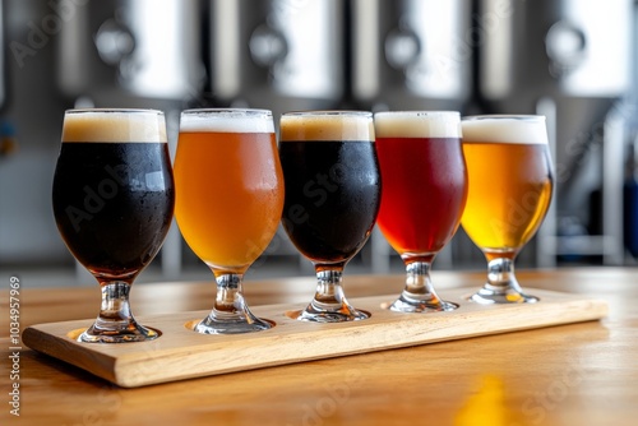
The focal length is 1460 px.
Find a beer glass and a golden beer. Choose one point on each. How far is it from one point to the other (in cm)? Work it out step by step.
Beer glass: pixel (114, 205), depth ≈ 81.0 cm
Golden beer: pixel (227, 203), depth ≈ 84.8 cm
Offset in the image plane ≈ 6.1 cm
Depth offset = 84.8 - 81.0 = 3.8 cm
Straight-line distance = √(offset in the image plane² + depth offset²) = √(6.1² + 3.8²) = 7.2 cm
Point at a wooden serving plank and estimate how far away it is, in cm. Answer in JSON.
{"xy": [294, 334], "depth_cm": 82.7}
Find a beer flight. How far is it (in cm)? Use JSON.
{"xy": [297, 197], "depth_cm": 89.6}
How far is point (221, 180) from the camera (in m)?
0.846
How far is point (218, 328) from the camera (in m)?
0.845
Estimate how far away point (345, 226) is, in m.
0.896
